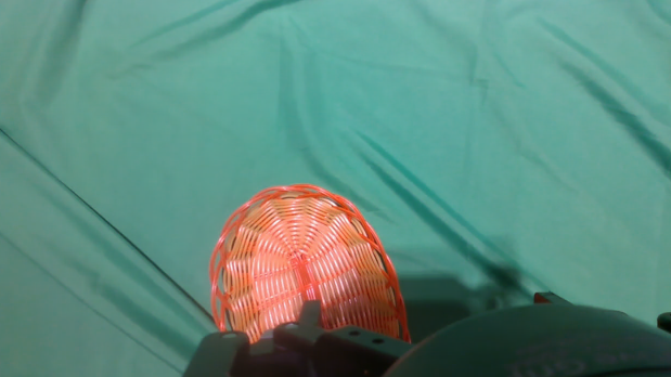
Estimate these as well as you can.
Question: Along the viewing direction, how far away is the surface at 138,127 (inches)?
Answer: about 16.8 in

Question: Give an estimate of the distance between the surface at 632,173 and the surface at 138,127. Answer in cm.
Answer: about 42.7 cm

